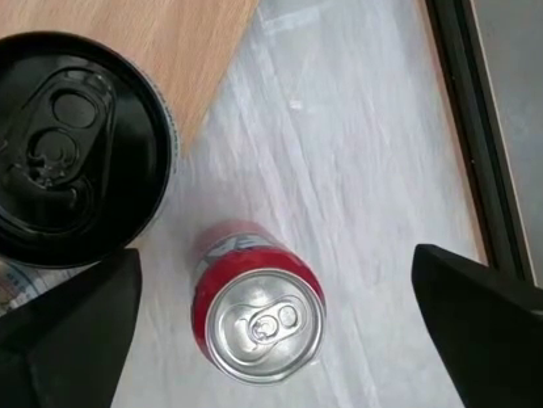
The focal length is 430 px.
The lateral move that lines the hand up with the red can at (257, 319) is 0.001 metres to the left.
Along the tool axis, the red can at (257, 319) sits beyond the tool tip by 0.064 metres.
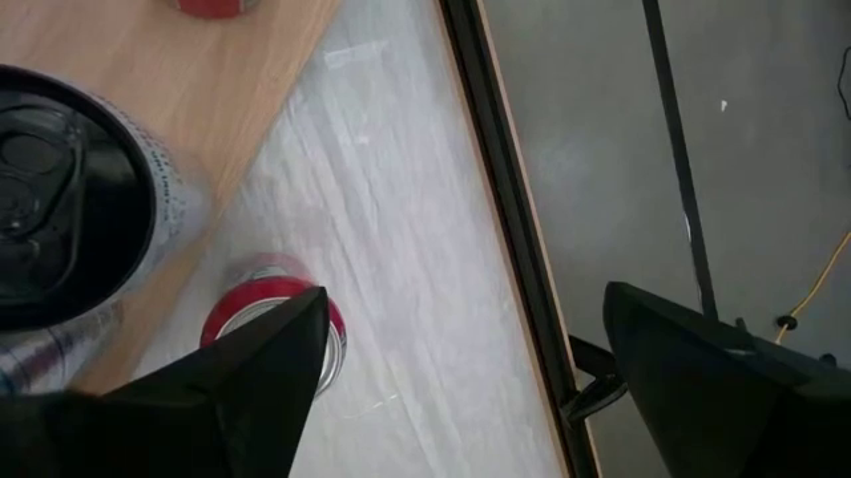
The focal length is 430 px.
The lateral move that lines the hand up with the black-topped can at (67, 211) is 0.089 metres to the left.
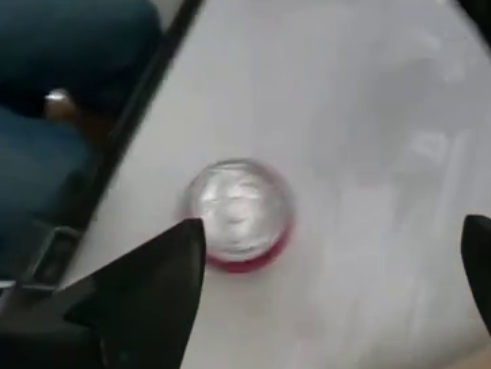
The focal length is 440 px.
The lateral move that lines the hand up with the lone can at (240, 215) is 0.039 metres to the left.
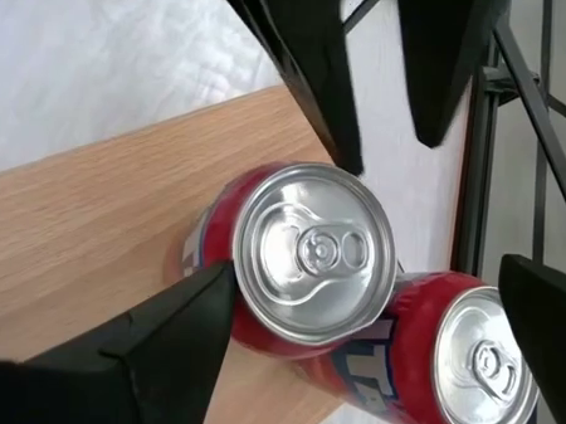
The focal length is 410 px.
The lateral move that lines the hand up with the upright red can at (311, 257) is 0.016 metres to the left.
